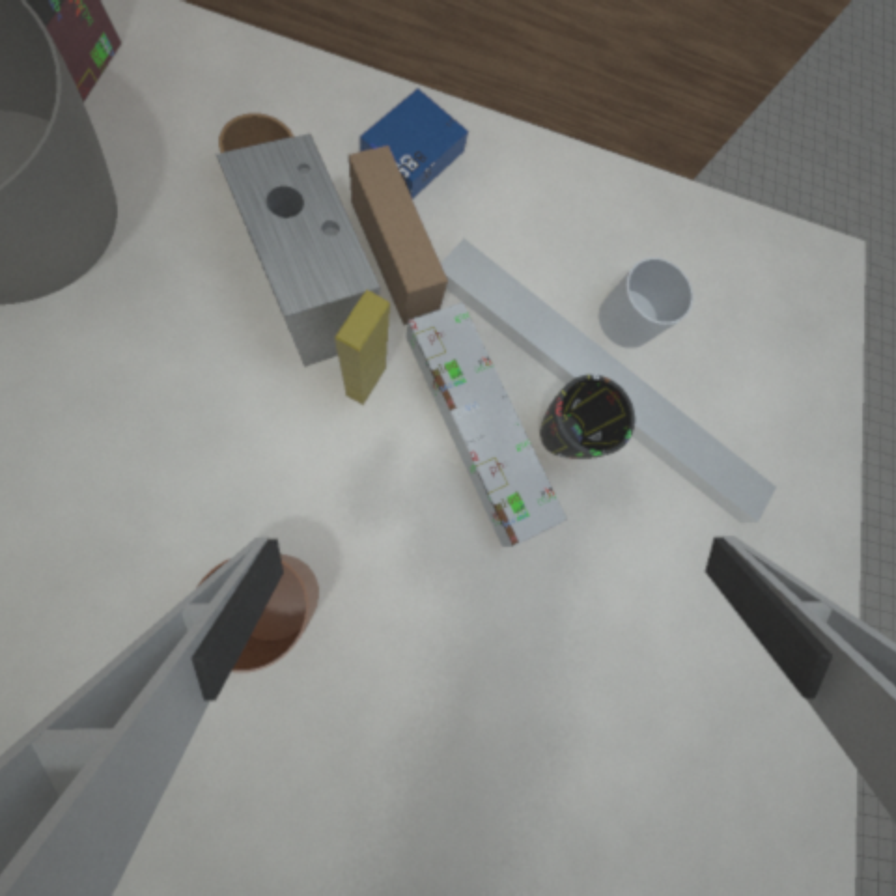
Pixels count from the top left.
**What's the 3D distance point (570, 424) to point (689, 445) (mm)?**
80

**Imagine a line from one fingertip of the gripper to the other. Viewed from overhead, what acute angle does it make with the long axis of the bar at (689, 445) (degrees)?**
37

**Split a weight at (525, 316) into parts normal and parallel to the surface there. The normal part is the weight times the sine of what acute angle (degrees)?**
90

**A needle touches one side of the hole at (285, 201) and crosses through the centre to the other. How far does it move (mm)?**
19

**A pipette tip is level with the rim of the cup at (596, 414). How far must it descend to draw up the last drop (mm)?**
48

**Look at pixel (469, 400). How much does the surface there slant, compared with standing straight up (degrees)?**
90

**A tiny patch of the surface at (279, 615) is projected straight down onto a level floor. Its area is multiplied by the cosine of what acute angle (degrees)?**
0

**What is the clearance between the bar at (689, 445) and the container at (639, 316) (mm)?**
19

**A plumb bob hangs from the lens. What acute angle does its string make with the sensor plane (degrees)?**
76

